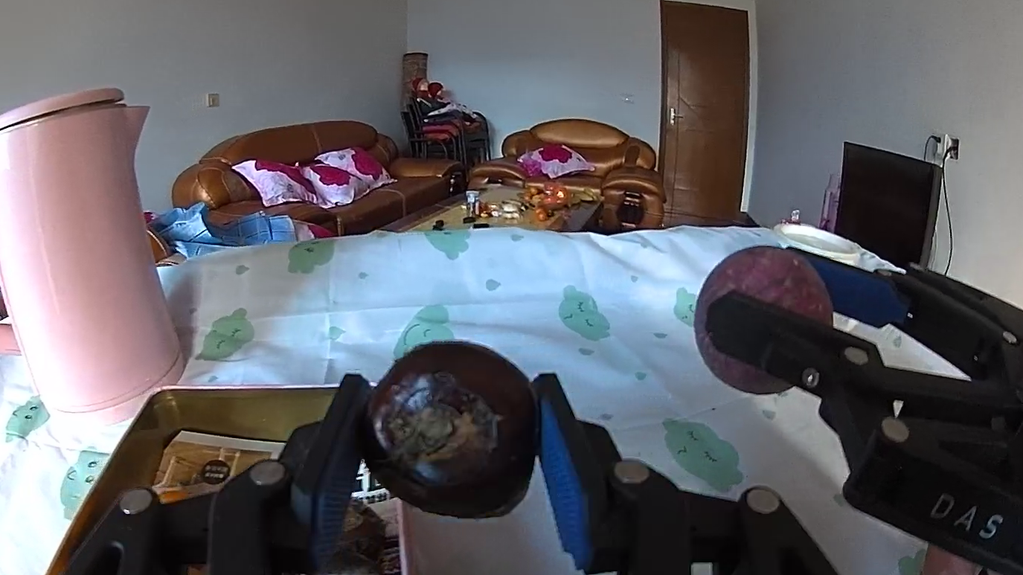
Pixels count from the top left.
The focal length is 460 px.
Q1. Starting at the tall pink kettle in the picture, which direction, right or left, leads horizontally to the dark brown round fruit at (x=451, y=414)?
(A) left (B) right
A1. (B)

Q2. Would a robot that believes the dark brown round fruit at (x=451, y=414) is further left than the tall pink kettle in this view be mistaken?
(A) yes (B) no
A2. (A)

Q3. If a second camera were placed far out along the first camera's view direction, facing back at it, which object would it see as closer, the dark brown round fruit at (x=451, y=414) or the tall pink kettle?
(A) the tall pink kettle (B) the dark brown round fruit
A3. (A)

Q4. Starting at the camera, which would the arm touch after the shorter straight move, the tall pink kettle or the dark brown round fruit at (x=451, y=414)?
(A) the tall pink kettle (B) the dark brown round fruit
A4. (B)

